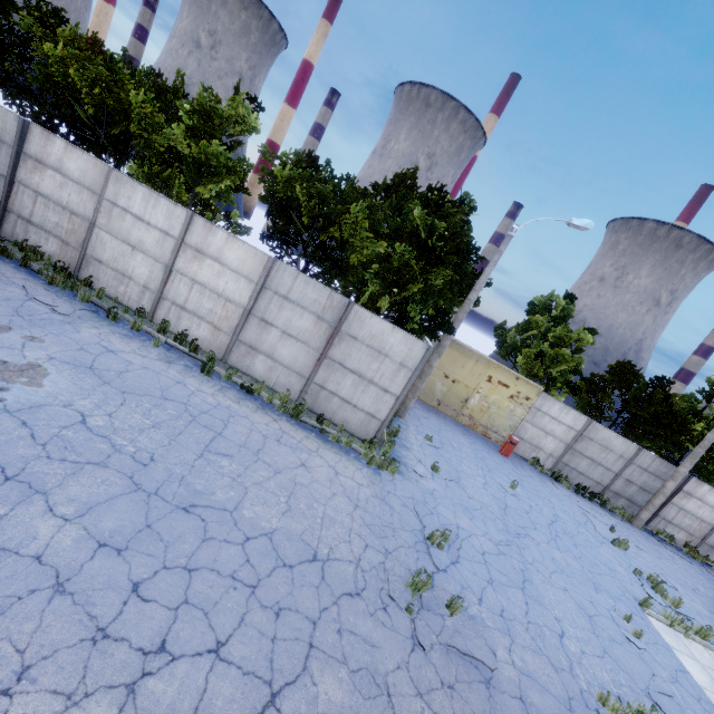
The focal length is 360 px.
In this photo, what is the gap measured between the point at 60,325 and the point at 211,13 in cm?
10344

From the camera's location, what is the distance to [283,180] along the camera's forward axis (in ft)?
45.4

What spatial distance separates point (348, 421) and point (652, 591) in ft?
39.9

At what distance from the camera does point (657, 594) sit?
41.0 ft

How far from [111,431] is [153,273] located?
21.0ft

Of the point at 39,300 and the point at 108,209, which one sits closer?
the point at 39,300

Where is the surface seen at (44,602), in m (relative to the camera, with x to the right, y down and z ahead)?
(-3.41, 2.68, 3.89)

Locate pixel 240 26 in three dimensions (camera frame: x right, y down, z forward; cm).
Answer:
(-2592, -7355, 7938)

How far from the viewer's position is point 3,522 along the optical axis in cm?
438

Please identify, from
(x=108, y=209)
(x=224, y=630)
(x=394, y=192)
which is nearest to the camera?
(x=224, y=630)

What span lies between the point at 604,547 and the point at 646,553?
155 inches

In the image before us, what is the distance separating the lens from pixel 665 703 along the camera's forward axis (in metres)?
7.49

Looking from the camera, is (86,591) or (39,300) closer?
(86,591)

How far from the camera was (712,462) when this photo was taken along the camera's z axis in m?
21.7

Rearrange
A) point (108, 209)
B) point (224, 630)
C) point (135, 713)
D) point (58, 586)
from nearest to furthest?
1. point (135, 713)
2. point (58, 586)
3. point (224, 630)
4. point (108, 209)

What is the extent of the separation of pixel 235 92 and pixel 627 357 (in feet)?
306

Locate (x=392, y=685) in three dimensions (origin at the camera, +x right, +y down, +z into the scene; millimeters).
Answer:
(491, 4591, 4988)

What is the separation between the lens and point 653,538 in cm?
1872

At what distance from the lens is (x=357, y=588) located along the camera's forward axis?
6.19m

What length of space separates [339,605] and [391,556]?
1.91 metres

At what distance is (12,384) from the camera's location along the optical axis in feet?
21.0

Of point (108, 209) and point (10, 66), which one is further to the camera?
point (10, 66)

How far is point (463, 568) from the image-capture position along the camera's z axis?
821 cm
